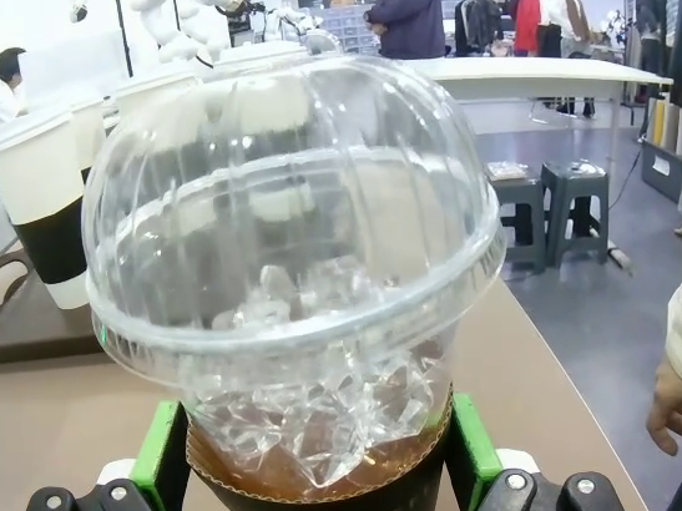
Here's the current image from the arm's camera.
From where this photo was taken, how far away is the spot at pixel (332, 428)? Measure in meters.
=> 0.090
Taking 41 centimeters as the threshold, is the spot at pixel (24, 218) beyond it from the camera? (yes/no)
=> No.
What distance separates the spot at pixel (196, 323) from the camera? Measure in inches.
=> 3.2
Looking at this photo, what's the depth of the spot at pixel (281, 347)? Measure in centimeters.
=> 7.9
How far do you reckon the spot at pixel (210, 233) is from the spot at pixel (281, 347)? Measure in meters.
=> 0.025
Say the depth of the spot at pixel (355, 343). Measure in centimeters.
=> 8.2
